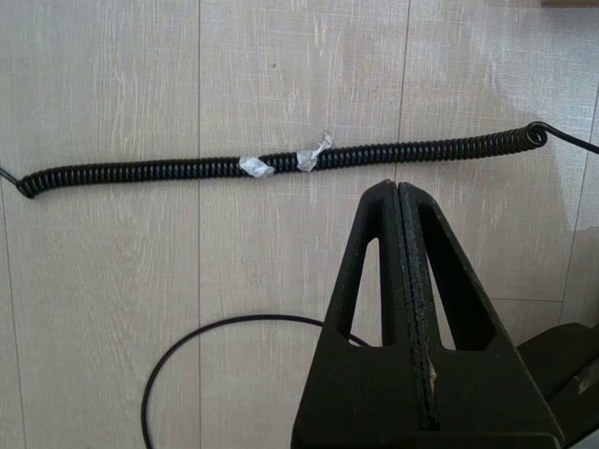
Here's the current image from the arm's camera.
Quick one: depth of the spot at pixel (x=27, y=110), in centimetres? Digits only.
50.6

For this image, determine the depth of the spot at pixel (x=387, y=26). I need it in centimetres. Digits only.
46.4

Find the depth of the spot at pixel (x=135, y=163). I need it in centimetres. Digits only.
49.4

What's the depth to the spot at pixel (x=84, y=199), in centimetres? Digits only.
51.8

What's the depth to the spot at pixel (x=150, y=95), in centimetres? Digits only.
49.3

For this image, determine the depth of the spot at pixel (x=467, y=217). I need it in centimetres. Digits only.
49.0

Estimate the real-world distance between the spot at pixel (x=27, y=110) and the spot at pixel (x=84, y=199). I need it in centimetres. Digits only.
9.9

